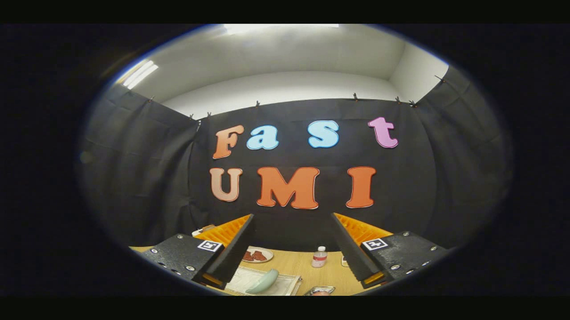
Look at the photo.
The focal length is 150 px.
Question: Work out how far the point at 253,269 is from the camera's viewpoint. Round it.
Answer: That's 0.52 m.

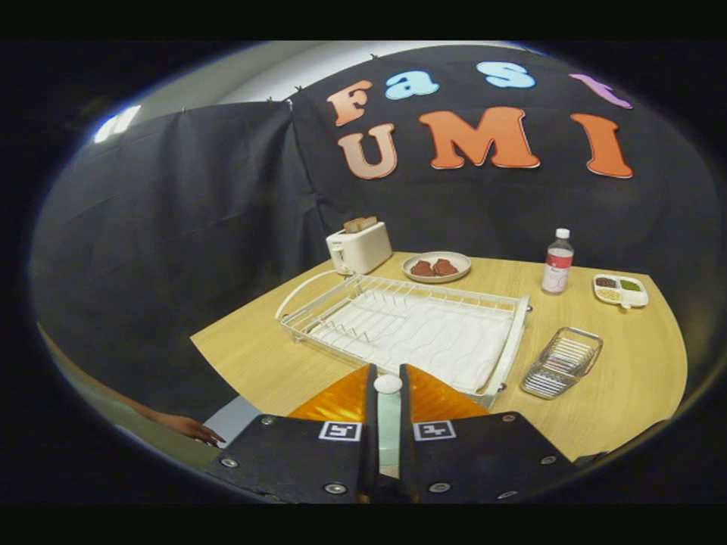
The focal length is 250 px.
Question: Work out how far the point at 291,351 is from the camera's viewpoint. Round it.
Answer: That's 0.43 m.

